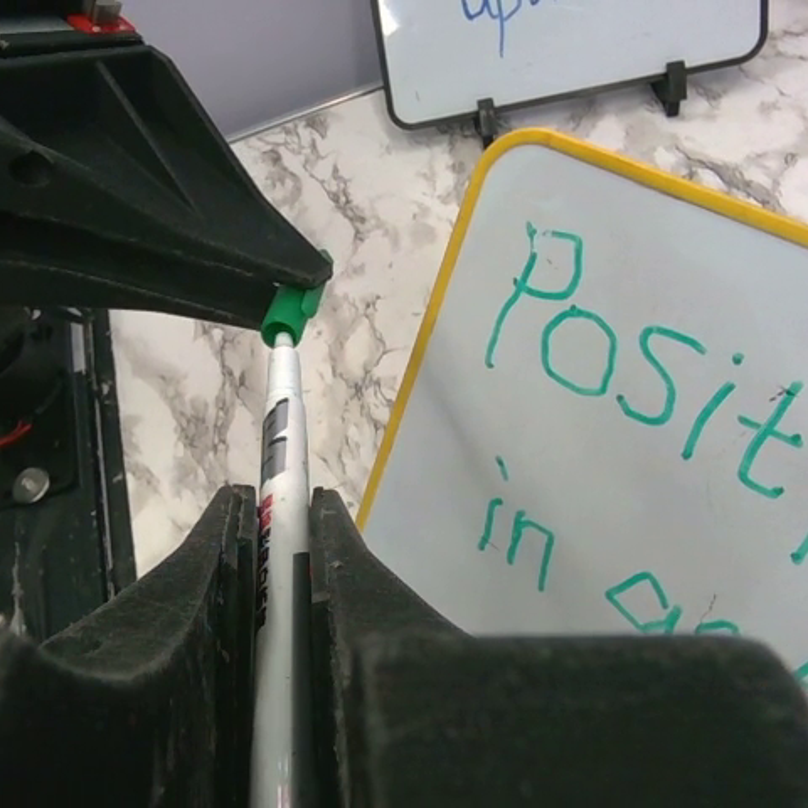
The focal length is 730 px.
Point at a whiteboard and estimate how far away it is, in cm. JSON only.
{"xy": [515, 51], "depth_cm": 59.3}
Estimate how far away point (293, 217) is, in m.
0.635
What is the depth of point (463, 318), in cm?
31.6
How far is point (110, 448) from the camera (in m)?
0.553
